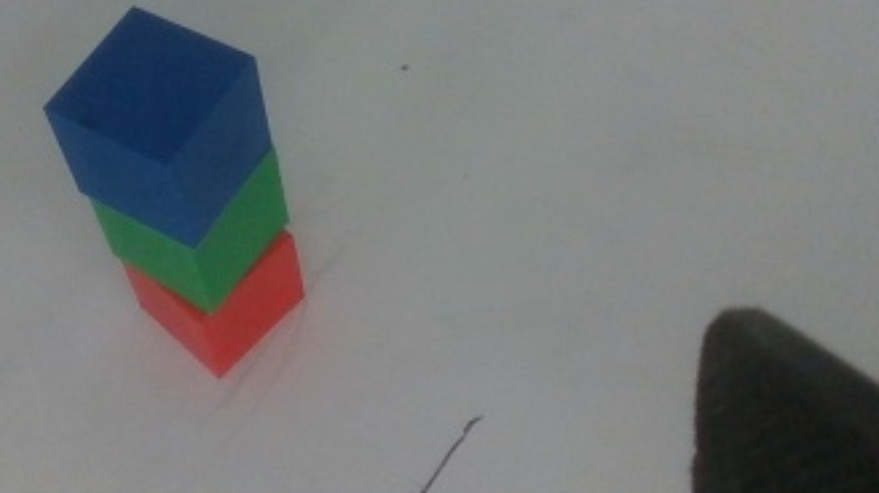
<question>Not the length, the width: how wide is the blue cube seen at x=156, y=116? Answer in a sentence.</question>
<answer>I'd put it at 6.5 centimeters.</answer>
